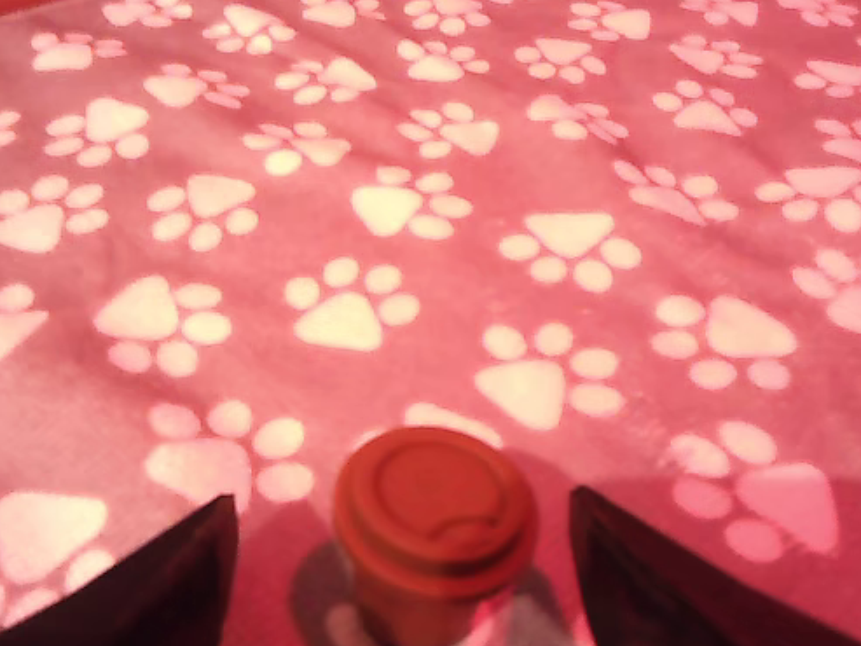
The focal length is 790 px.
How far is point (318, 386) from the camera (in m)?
0.172
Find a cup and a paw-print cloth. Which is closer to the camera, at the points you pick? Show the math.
Cup: at (435, 517), depth ≈ 11.3 cm
Paw-print cloth: at (559, 189), depth ≈ 22.5 cm
Compare the depths: 11.3 < 22.5
Closer: cup
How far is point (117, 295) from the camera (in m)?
0.191
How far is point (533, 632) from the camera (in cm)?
13.5
